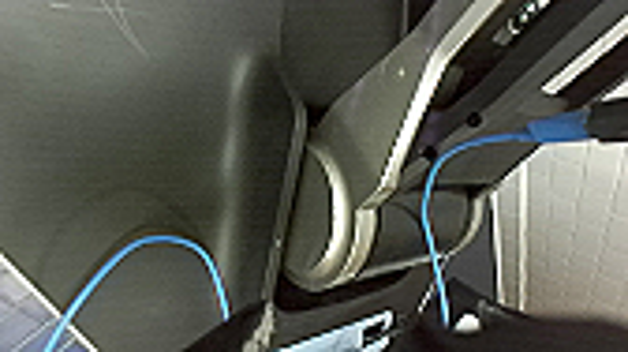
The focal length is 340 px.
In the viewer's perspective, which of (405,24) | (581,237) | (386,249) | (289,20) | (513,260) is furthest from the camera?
(513,260)

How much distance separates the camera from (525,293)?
1.562 metres

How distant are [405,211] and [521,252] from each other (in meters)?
1.437

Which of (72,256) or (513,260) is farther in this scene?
(513,260)

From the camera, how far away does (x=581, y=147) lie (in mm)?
929

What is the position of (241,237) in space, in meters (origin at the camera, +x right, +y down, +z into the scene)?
(-0.054, 0.041, 0.263)

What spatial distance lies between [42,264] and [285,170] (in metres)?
0.157

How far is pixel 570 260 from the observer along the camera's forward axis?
121.8 centimetres

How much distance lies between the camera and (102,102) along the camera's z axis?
0.200 meters

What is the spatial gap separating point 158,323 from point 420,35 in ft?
0.851

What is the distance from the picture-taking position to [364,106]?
0.214 metres

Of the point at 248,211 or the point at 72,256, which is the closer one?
the point at 72,256

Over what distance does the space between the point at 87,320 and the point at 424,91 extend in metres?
0.249

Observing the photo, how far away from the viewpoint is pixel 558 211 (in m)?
1.115

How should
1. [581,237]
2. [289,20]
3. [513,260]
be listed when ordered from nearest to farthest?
[289,20]
[581,237]
[513,260]

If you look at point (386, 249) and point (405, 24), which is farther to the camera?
point (405, 24)

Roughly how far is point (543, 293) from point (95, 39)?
1.804m

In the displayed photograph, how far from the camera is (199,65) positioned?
0.753 ft

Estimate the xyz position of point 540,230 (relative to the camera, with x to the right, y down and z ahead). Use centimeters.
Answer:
(85.4, 16.8, 123.5)

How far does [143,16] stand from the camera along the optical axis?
205 mm

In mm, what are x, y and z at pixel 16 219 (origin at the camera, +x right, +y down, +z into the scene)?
(-162, 19, 184)

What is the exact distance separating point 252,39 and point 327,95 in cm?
10.6

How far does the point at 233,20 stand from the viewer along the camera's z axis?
0.238 m
